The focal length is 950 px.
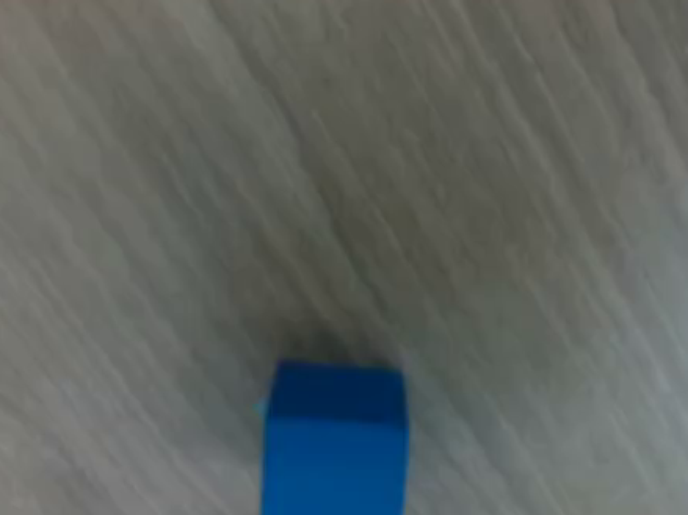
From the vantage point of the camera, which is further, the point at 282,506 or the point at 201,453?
the point at 201,453

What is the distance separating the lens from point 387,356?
190 mm

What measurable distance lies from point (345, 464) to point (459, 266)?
0.044 m

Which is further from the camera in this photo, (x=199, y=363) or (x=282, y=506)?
(x=199, y=363)

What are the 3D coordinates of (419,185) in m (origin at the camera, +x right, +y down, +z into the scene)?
(0.014, -0.014, 0.181)

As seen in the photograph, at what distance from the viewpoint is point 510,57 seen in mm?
174

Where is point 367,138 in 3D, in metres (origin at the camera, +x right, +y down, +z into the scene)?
(0.004, -0.022, 0.178)

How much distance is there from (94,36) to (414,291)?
77 millimetres

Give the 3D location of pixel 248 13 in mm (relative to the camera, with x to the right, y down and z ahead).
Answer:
(-17, -44, 172)

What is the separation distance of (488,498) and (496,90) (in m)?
0.084

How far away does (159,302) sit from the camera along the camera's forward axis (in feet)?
0.616

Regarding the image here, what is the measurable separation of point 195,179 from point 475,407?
72 mm

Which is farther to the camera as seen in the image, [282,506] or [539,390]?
[539,390]

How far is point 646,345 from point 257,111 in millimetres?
87

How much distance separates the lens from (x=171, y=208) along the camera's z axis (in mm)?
182

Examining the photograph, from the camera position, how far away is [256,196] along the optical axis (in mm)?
181

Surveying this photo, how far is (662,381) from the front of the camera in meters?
0.191

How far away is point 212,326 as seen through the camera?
189 millimetres

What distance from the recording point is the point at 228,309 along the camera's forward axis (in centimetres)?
18.8

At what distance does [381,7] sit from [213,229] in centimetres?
5.2

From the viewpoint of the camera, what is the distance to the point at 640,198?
18.1 centimetres
